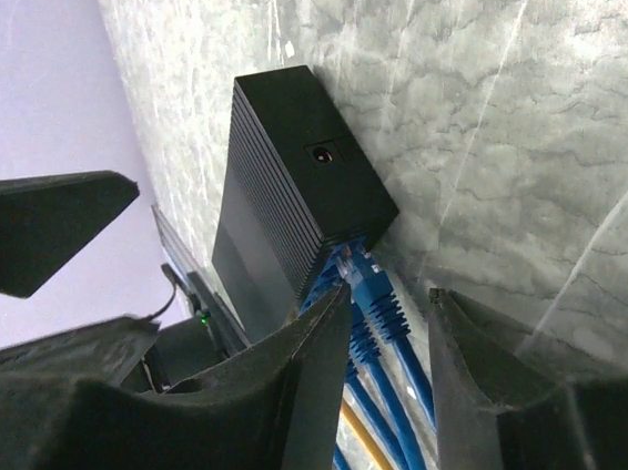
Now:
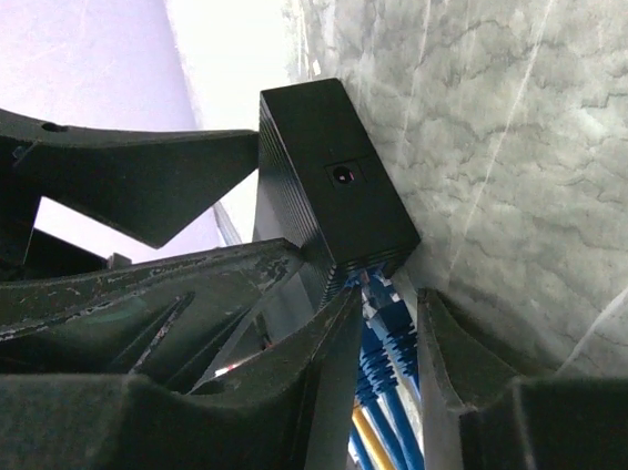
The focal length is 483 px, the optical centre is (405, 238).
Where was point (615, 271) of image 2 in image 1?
[611, 183]
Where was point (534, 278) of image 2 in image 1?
[529, 211]
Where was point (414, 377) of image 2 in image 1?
[398, 344]
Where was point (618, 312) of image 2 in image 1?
[615, 222]
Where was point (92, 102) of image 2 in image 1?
[22, 116]
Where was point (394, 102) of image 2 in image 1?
[378, 68]
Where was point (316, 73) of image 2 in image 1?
[289, 55]
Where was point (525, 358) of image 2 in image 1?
[521, 296]
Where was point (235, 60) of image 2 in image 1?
[191, 59]
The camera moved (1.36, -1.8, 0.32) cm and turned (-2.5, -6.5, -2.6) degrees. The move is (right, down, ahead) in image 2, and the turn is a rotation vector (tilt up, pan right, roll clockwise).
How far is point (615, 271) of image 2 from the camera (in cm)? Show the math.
In image 1: (611, 183)
Lens distortion: small
With the camera's turn undone = (611, 183) rotated by (2.5, 6.5, 2.6) degrees = (684, 169)
Parallax in y = 169 - 271 = -102 px
Pixels from centre = 169 - 238 = -69 px
Depth = (focal length * move down - pixels from centre * move ahead) / parallax = (483 * (-1.8) - (-69) * 0.32) / (-102) = (-869.4 - (-22.08)) / (-102) = -847.32 / (-102) = 8.3 cm
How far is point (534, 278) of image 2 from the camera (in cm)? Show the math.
In image 1: (529, 211)
Lens distortion: small
With the camera's turn undone = (529, 211) rotated by (2.5, 6.5, 2.6) degrees = (592, 196)
Parallax in y = 196 - 278 = -82 px
Pixels from centre = 196 - 238 = -42 px
Depth = (focal length * move down - pixels from centre * move ahead) / parallax = (483 * (-1.8) - (-42) * 0.32) / (-82) = (-869.4 - (-13.44)) / (-82) = -855.96 / (-82) = 10.4 cm
